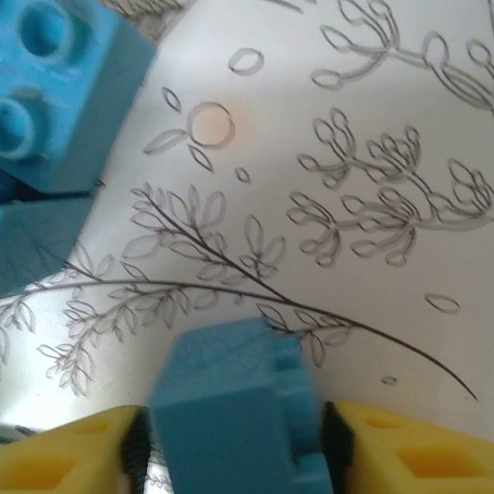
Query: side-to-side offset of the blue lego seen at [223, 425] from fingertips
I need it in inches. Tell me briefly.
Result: 0.1 in left or so.
